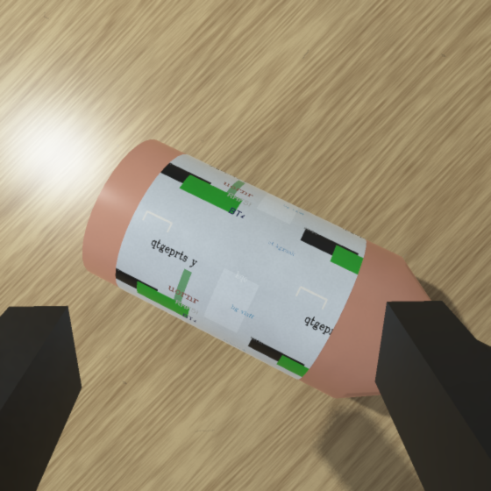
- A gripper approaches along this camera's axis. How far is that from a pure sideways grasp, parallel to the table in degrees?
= 84
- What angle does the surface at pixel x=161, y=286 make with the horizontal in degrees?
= 40
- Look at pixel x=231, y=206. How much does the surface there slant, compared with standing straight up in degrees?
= 57
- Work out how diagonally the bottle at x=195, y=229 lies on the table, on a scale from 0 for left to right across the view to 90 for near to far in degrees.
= 26
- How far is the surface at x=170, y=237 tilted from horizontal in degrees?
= 6
